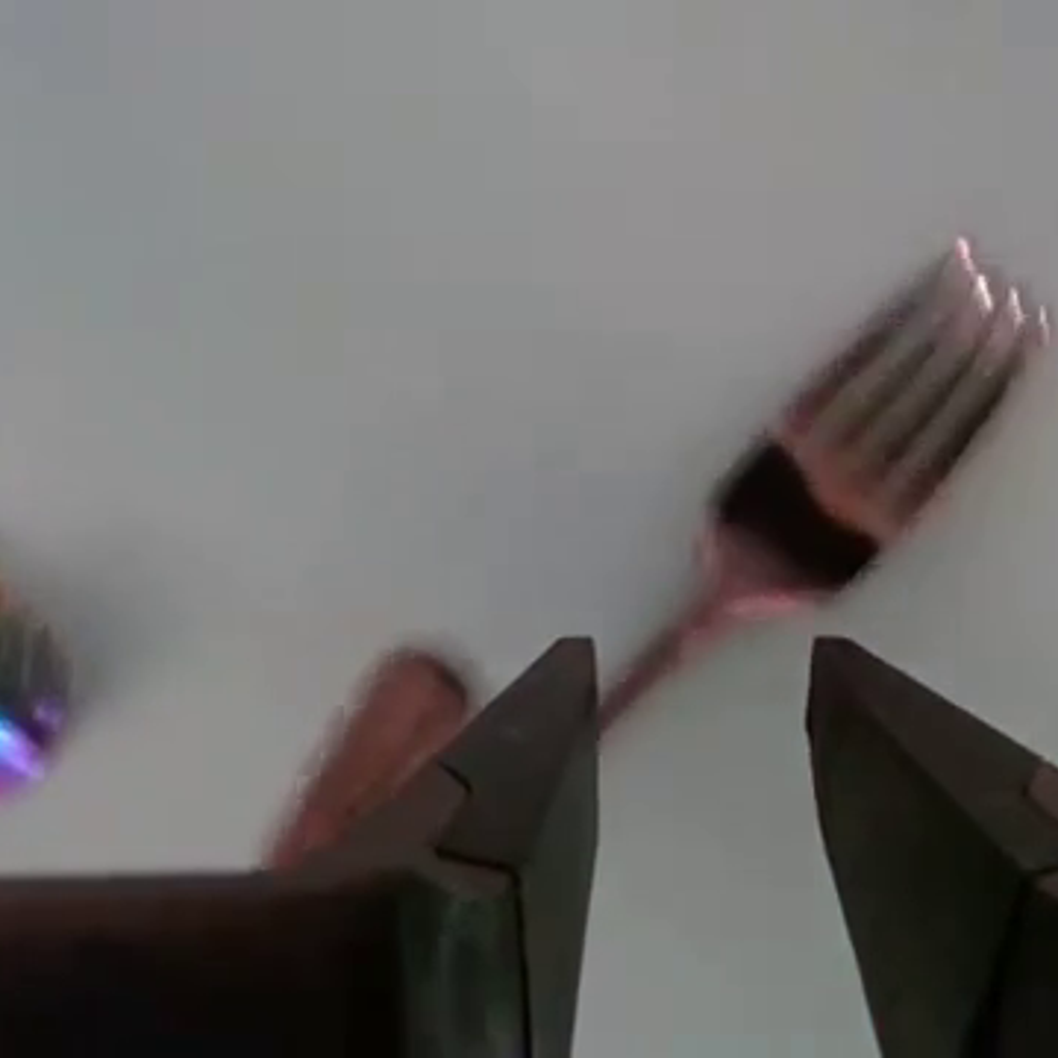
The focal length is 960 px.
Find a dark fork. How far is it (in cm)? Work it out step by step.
Position in the image: (833, 489)
Edges: (755, 450), (867, 562)
Apparent size = √((867 - 755)² + (562 - 450)²) = 158 px
Actual size ≈ 2.6 cm
Depth = focal length · actual size / apparent size = 960 · 2.6 / 158 = 15.8 cm
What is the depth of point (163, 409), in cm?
17.3
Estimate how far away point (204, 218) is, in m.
0.168
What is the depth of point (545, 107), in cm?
15.8
